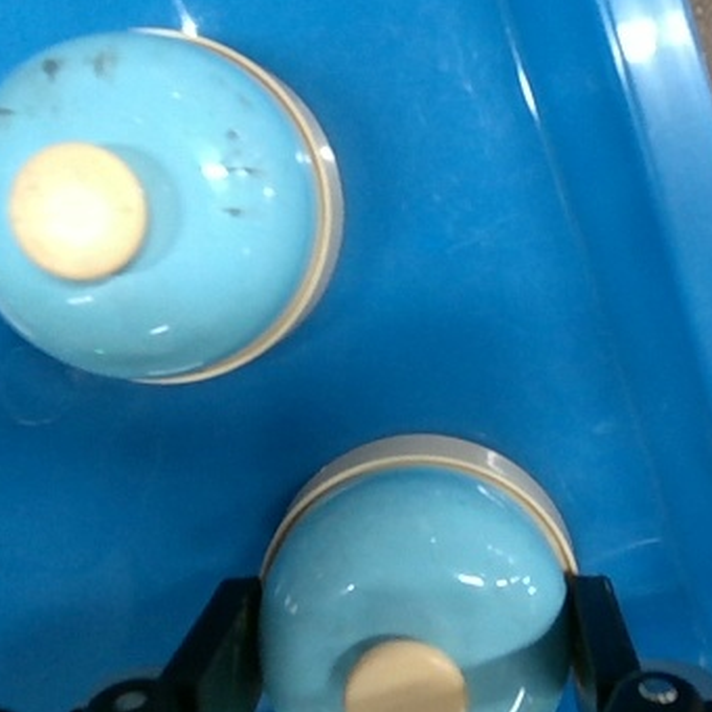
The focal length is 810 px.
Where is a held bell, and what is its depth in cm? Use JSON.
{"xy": [411, 618], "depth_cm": 13.0}
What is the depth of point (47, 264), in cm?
12.0
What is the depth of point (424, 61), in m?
0.156
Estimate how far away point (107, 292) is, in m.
0.124
